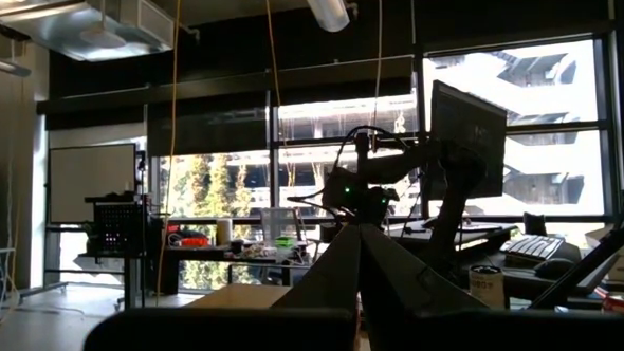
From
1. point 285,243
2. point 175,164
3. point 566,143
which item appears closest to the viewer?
point 285,243

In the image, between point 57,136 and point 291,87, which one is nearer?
point 291,87

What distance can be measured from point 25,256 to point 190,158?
80.18 inches

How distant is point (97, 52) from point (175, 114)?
0.930m

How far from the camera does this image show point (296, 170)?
3.351 m

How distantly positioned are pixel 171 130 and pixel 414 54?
248.7cm

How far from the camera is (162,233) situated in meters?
2.374

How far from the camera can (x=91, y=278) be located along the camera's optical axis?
3798 mm

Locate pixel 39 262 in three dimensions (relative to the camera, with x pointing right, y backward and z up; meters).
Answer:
(-2.911, -3.704, -0.934)

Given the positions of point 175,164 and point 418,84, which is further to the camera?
point 175,164

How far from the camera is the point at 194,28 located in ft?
11.491

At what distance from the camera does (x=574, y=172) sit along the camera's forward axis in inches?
115.55

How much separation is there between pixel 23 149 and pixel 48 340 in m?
2.079

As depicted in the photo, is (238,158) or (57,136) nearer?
(238,158)

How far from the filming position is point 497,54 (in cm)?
300.6

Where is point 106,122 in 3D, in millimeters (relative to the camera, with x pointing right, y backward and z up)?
(-2184, -3687, 567)

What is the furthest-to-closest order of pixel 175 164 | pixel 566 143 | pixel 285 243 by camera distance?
pixel 175 164
pixel 566 143
pixel 285 243

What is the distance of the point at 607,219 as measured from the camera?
2.871 metres

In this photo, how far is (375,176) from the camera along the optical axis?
0.657 metres

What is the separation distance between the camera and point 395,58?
3.057 m

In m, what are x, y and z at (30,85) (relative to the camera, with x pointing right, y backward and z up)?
(-2.966, -3.672, 0.952)

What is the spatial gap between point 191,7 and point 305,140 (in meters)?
1.618

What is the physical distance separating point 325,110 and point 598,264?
2.792 m
